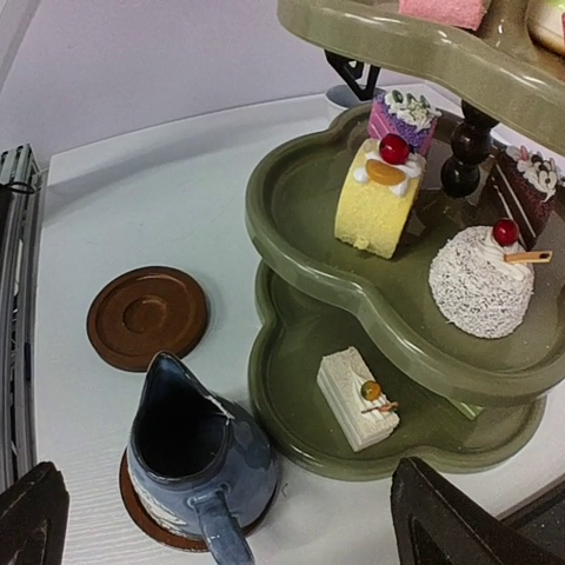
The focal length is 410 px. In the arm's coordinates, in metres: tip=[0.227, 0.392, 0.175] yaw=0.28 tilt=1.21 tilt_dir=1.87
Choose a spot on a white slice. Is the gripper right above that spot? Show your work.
White slice: pixel (343, 371)
Where the gripper would land: (245, 534)
Error right in the image ≈ 0.068 m
Error up in the image ≈ 0.110 m
Image right, in the arm's axes = (cos(yaw), sin(yaw)) = (cos(0.28), sin(0.28)) = (0.961, 0.276)
Image up, in the arm's axes = (-sin(yaw), cos(yaw)) = (-0.276, 0.961)
Move = error right * image right + error up * image up = 0.068 * (0.961, 0.276) + 0.110 * (-0.276, 0.961) = (0.035, 0.124) m
Target = tip + move = (0.227, 0.392) + (0.035, 0.124) = (0.262, 0.516) m
Length of the move = sqrt(0.035^2 + 0.124^2) = 0.129 m
Lined up (within 0.02 m)? 0.129 >= 0.02, so no
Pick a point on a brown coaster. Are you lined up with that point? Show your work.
Brown coaster: pixel (152, 311)
Where the gripper would land: (245, 534)
Error right in the image ≈ -0.081 m
Error up in the image ≈ 0.201 m
Image right, in the arm's axes = (cos(yaw), sin(yaw)) = (cos(0.28), sin(0.28)) = (0.961, 0.276)
Image up, in the arm's axes = (-sin(yaw), cos(yaw)) = (-0.276, 0.961)
Move = error right * image right + error up * image up = -0.081 * (0.961, 0.276) + 0.201 * (-0.276, 0.961) = (-0.133, 0.171) m
Target = tip + move = (0.227, 0.392) + (-0.133, 0.171) = (0.094, 0.563) m
Length of the move = sqrt((-0.133)^2 + 0.171^2) = 0.217 m
Lined up (within 0.02 m)? 0.217 >= 0.02, so no
